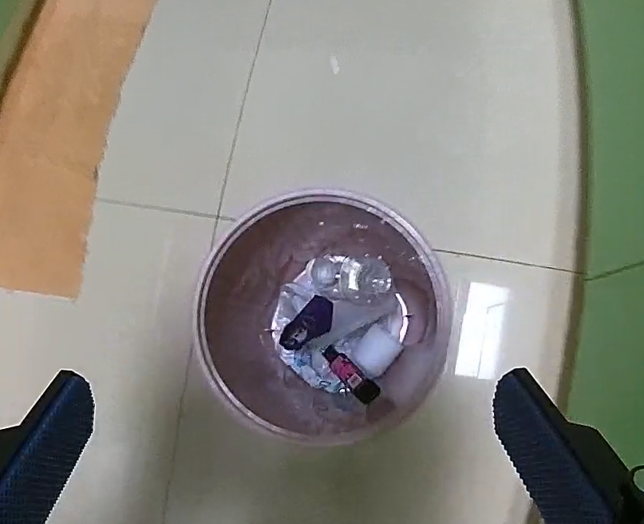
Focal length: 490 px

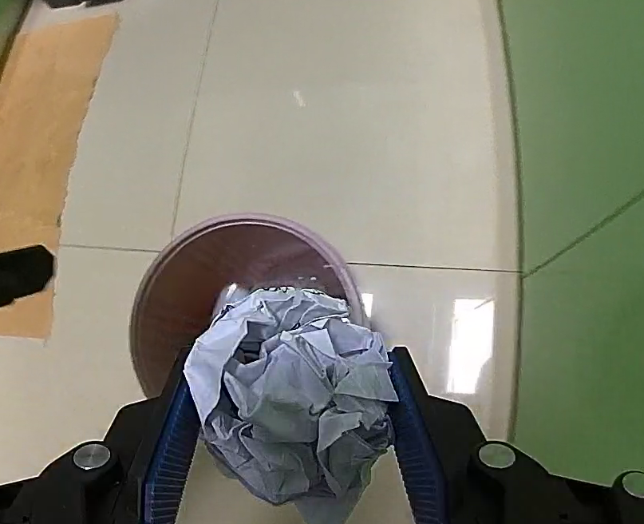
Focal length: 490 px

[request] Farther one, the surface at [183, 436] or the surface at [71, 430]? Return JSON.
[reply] {"answer": "surface at [71, 430]"}
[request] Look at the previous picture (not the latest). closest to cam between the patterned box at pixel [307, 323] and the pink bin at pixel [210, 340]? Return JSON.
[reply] {"answer": "pink bin"}
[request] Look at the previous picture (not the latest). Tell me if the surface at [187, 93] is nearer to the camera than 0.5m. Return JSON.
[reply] {"answer": false}
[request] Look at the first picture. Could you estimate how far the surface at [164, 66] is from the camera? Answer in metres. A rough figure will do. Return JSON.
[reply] {"answer_m": 0.68}
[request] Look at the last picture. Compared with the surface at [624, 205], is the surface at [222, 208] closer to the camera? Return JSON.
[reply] {"answer": false}
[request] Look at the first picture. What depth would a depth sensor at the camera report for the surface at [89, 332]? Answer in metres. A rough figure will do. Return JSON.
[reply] {"answer_m": 0.63}
